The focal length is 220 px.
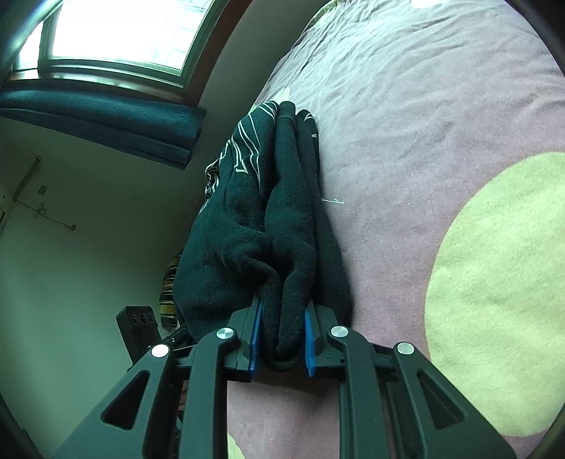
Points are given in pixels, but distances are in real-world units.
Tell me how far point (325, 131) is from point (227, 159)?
0.308 feet

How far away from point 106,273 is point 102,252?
0.438 ft

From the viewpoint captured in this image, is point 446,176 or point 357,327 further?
point 357,327

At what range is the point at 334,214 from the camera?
141 mm

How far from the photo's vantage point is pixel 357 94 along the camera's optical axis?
0.149 m

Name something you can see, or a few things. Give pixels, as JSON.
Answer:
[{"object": "blue curtain", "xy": [105, 123]}]

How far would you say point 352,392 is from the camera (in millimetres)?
49

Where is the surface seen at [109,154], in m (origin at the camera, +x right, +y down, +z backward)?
(-0.927, -0.435, -0.816)

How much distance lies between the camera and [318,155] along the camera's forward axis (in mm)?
179

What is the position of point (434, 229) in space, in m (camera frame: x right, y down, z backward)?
(0.067, -0.003, -0.078)

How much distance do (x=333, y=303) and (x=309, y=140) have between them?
135 mm

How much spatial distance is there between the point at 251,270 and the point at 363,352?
0.065 metres

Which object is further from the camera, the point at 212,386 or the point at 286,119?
the point at 286,119

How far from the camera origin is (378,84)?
0.125 meters

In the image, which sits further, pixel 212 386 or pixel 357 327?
pixel 357 327

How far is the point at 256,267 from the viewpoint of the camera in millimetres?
106

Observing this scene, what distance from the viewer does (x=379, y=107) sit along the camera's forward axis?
0.121m

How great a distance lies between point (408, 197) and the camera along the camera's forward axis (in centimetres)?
9.2
